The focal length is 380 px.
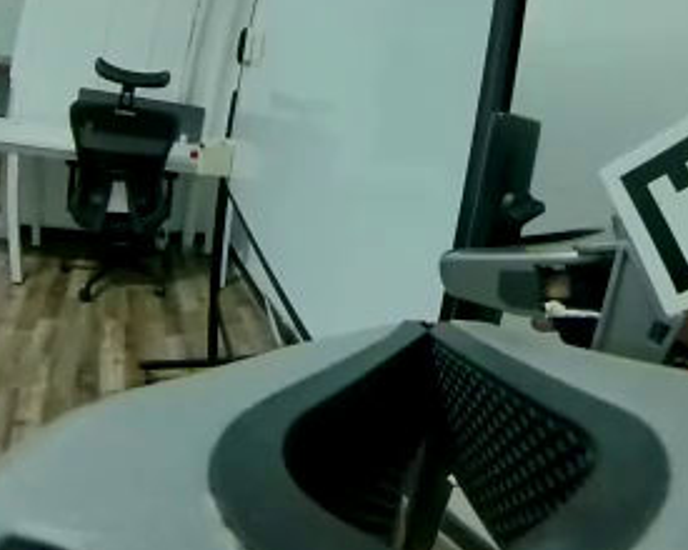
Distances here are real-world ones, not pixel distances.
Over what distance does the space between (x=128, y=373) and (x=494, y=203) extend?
5.716 ft

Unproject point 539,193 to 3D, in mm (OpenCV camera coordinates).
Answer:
(404, -152, 707)

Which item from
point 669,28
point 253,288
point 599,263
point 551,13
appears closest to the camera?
point 599,263

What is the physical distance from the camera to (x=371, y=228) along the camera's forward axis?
0.364 metres

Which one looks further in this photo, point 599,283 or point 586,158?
point 586,158

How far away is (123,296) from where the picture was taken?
2.064 meters

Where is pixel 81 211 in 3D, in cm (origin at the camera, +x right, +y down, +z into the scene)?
(-133.8, -23.6, 180.9)

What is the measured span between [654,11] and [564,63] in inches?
8.42

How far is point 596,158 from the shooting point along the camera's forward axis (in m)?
0.582

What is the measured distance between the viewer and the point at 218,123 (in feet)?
8.504

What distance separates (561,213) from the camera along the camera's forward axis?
2.194 feet

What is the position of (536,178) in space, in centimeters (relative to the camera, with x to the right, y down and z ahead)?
(40.2, -18.6, 70.7)

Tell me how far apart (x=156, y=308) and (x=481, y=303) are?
83.42 inches

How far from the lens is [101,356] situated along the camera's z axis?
161.9 cm

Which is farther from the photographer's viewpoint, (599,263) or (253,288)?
(253,288)

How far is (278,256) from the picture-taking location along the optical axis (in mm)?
647

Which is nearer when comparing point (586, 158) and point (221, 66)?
point (586, 158)

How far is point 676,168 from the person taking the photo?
0.331 ft

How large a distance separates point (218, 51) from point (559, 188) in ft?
8.505

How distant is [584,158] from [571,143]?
4.3 centimetres

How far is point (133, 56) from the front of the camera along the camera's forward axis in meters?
2.189

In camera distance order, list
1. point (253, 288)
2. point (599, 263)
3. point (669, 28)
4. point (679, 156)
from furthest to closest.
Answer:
point (253, 288) → point (669, 28) → point (599, 263) → point (679, 156)

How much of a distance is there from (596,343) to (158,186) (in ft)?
6.993
